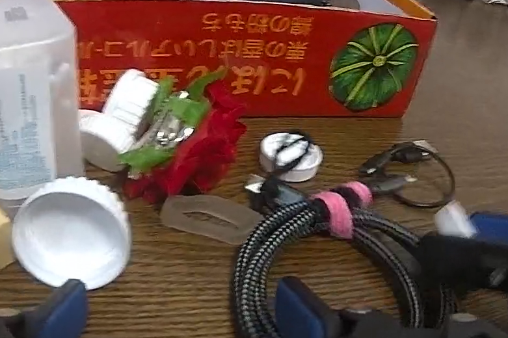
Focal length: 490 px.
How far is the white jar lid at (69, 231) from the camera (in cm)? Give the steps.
Physical size ~ 4.1 cm
Endpoints: (11, 228), (131, 236)
Size in the image = sqrt((131 - 11)**2 + (236 - 228)**2) = 120 px
Distance = focal length * physical size / size in the image = 490 * 4.1 / 120 = 16.7 cm
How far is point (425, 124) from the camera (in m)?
0.292
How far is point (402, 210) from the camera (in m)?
0.222
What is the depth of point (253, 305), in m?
0.163
